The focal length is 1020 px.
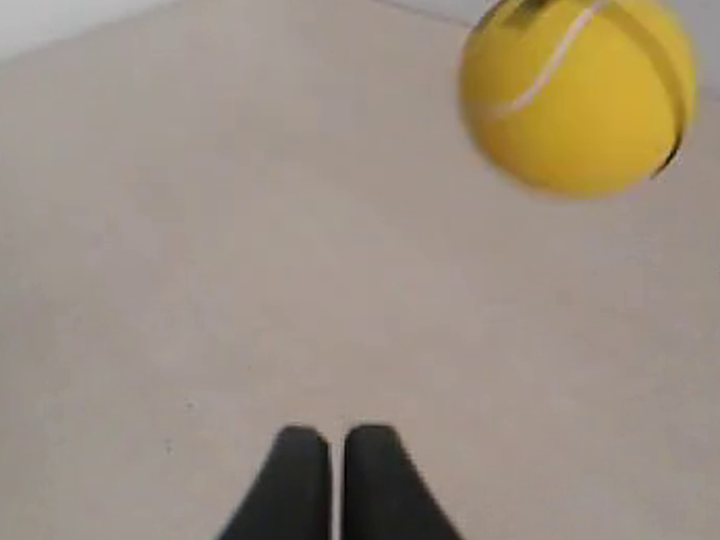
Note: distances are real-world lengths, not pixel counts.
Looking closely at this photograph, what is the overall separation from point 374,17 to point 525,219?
1.347ft

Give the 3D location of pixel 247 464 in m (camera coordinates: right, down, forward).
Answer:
(-0.045, 0.077, 0.411)

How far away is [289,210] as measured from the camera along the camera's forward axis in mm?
599

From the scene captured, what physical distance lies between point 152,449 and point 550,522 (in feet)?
0.548

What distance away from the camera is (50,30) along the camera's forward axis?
0.947 meters

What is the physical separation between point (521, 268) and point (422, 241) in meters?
0.061

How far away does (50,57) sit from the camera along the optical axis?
95.4 cm

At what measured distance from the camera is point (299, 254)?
55.1 cm

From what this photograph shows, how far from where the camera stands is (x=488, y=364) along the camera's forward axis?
0.442 m

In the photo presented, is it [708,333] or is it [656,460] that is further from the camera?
[708,333]

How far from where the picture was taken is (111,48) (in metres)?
0.943

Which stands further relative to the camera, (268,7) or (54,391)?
(268,7)

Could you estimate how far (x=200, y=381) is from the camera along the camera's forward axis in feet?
1.524

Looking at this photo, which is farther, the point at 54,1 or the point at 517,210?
the point at 54,1

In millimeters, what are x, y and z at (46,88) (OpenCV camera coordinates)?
(-270, -157, 875)

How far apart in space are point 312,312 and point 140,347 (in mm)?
85

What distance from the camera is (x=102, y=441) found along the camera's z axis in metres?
0.439

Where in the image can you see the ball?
(579, 86)
